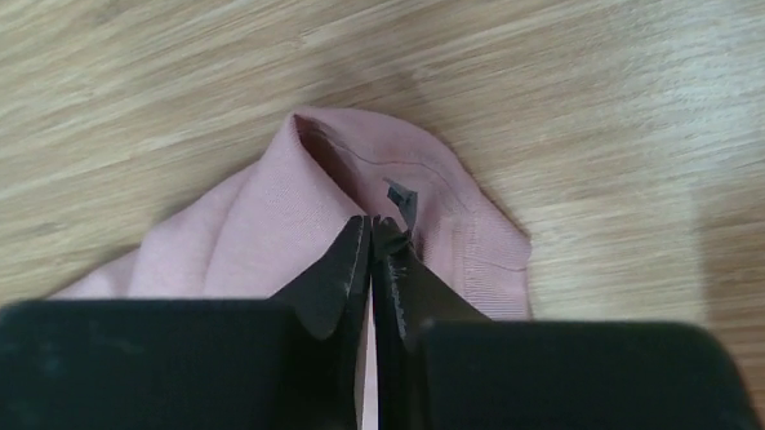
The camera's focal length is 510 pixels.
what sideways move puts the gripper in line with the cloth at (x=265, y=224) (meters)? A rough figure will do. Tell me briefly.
Best guess: 0.04m to the left.
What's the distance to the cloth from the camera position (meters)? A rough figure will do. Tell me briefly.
Approximately 0.18m.
